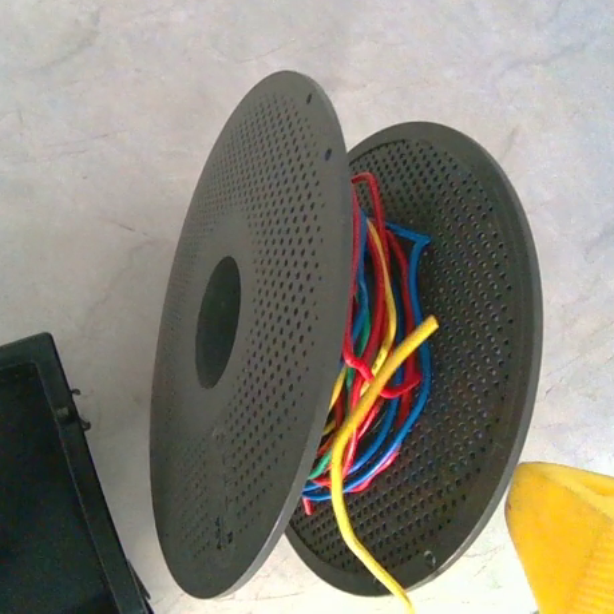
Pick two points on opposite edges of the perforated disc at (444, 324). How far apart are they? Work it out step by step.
Physical size ~ 15.2 cm
Opposite edges: (444, 567), (445, 129)
Size in pixels = sqrt((445 - 444)**2 + (567 - 129)**2) = 438 px
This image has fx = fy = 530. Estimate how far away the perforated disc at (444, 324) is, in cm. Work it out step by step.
Depth = focal length * physical size / size in pixels = 530 * 15.2 / 438 = 18.4 cm
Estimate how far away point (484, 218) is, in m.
0.173
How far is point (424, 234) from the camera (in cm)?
19.6
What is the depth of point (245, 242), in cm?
18.7
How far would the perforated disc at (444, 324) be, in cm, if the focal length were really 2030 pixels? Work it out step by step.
Depth = focal length * physical size / size in pixels = 2030 * 15.2 / 438 = 70.4 cm
